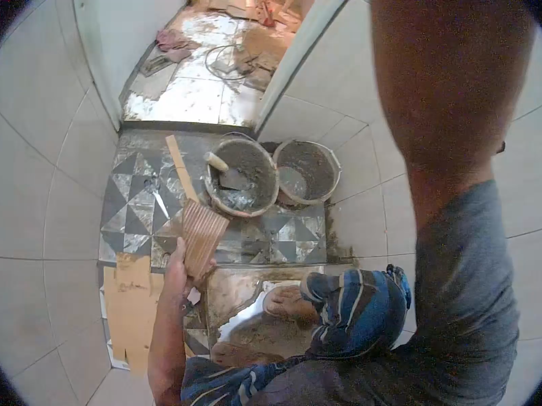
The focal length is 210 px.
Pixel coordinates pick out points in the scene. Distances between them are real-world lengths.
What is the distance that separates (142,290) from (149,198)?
388mm

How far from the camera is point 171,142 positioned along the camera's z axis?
876mm

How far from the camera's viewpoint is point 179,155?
874 mm

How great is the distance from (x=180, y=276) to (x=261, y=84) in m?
1.000

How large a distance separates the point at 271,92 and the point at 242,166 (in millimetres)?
338

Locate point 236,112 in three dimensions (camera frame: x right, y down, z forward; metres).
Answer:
(-0.168, -0.439, 0.939)

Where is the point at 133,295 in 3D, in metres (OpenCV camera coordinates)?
(-0.549, 0.364, 0.633)

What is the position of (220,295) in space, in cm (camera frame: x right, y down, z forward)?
(-15.4, 27.9, 57.3)

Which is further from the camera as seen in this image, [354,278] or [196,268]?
[196,268]

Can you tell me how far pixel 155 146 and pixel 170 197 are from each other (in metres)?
0.276

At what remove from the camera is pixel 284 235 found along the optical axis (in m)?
0.945

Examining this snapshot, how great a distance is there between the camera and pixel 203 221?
43.3cm

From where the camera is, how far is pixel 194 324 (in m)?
0.710

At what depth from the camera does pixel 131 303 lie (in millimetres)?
618

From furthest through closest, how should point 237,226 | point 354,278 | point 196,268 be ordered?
point 237,226
point 196,268
point 354,278

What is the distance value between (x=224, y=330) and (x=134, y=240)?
0.524 m

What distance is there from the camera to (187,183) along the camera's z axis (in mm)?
849

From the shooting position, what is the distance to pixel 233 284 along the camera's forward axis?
0.595 meters

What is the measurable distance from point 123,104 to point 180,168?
19.04 inches

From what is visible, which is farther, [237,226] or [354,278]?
[237,226]

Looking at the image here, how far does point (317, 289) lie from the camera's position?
0.354 meters

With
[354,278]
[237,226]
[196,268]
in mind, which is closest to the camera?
[354,278]
